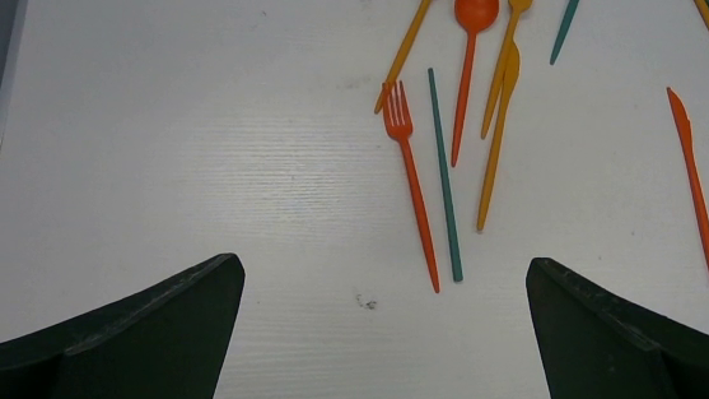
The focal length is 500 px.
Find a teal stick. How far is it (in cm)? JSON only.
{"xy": [434, 96], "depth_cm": 43.1}
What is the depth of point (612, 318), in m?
0.094
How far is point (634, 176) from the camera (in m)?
0.438
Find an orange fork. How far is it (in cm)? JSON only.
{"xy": [397, 115], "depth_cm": 42.1}
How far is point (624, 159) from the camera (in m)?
0.441
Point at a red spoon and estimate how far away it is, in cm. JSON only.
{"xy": [476, 0], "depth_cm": 44.3}
